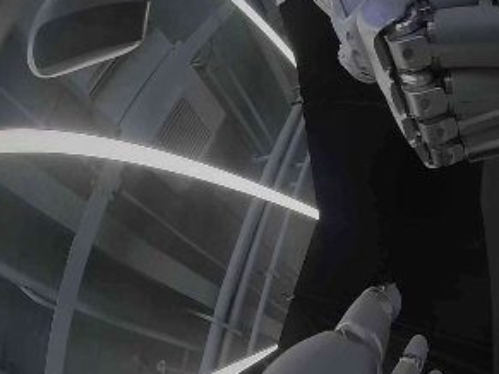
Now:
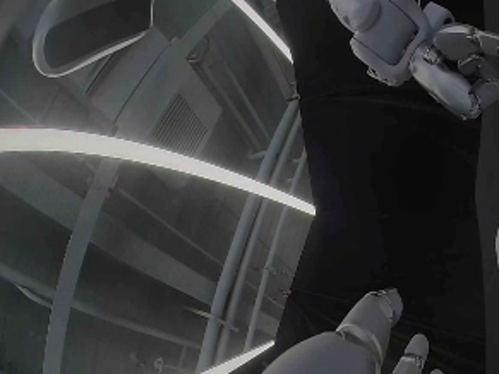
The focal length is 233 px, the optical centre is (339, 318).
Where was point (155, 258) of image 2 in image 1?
[158, 261]
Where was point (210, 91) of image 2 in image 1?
[213, 95]
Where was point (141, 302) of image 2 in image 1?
[144, 305]
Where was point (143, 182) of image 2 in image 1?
[146, 185]
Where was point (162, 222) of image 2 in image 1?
[165, 225]
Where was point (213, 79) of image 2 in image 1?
[217, 83]
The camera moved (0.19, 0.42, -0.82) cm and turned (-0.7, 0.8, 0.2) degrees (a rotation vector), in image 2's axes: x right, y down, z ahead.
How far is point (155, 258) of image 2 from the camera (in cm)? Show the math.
In image 1: (158, 261)
Lens distortion: too large to triangulate
Estimated depth ≈ 168.0 cm
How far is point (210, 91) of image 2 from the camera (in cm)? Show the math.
In image 1: (213, 95)
Lens distortion: too large to triangulate
Estimated depth ≈ 201.4 cm
